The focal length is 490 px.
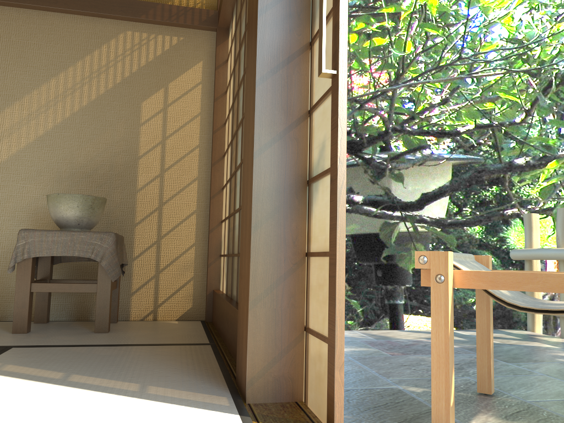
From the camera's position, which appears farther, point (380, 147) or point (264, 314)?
point (380, 147)

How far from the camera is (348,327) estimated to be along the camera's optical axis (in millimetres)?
7992

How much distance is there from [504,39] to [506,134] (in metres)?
1.41

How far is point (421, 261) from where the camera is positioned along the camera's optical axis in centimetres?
166

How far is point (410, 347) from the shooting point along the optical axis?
10.7 ft

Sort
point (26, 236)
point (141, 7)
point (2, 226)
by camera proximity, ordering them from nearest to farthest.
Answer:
point (26, 236) → point (2, 226) → point (141, 7)

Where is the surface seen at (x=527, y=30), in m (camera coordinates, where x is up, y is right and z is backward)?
(2.58, 3.49, -6.93)

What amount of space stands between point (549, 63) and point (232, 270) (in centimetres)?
602

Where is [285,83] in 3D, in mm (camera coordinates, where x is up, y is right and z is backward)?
(440, 10, -1687)

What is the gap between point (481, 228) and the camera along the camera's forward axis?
23.3 feet

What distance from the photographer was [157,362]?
209cm

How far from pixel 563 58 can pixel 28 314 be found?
700 centimetres

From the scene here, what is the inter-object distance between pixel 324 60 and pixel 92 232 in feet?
6.60

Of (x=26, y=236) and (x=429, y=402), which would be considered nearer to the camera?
(x=429, y=402)

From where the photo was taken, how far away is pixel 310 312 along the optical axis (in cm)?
161

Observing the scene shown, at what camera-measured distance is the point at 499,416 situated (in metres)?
1.82

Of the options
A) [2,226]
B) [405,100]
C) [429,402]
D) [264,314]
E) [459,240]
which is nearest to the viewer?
[264,314]

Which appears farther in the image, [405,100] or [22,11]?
[405,100]

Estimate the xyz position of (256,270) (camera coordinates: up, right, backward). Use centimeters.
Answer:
(-19, -8, -161)

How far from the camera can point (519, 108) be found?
6.91 metres

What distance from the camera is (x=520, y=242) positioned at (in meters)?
6.75

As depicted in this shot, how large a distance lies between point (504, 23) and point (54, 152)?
21.5 feet

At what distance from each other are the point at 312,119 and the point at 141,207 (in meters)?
2.23
